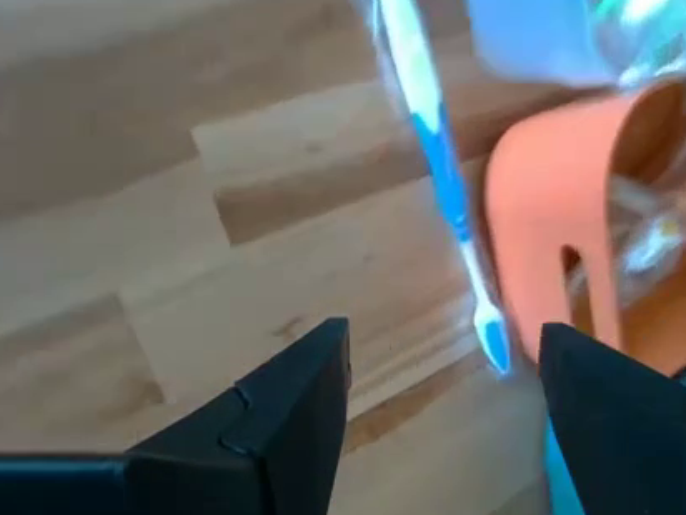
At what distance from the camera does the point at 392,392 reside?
242 millimetres

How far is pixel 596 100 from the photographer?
7.10 inches

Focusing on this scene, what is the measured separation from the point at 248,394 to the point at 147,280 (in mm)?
129

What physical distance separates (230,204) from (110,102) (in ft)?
0.16

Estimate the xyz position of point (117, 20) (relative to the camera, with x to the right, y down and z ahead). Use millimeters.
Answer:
(-68, -72, 170)

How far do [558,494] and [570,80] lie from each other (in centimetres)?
22.3

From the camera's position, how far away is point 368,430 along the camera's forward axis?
0.24m

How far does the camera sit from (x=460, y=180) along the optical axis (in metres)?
0.23

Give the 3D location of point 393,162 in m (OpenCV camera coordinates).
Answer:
(0.021, -0.039, 0.218)

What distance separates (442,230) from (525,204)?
4.2 cm

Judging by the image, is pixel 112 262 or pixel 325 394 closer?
pixel 325 394

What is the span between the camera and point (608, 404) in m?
0.07

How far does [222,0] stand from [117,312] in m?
0.11

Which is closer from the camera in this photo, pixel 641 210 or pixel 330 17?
pixel 330 17

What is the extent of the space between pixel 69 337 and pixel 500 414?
20.1cm

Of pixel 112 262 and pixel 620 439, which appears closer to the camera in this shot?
pixel 620 439

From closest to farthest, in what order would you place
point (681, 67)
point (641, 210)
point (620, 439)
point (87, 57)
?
point (620, 439) → point (681, 67) → point (87, 57) → point (641, 210)

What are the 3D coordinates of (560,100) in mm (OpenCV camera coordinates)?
(103, -74, 246)

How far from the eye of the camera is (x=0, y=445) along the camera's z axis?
18.2 cm

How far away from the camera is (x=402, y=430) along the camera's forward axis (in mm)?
249

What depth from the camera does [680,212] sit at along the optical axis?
23.6 centimetres

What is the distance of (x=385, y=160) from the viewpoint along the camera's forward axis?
0.22m

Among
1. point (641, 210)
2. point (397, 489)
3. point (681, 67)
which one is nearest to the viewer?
point (681, 67)
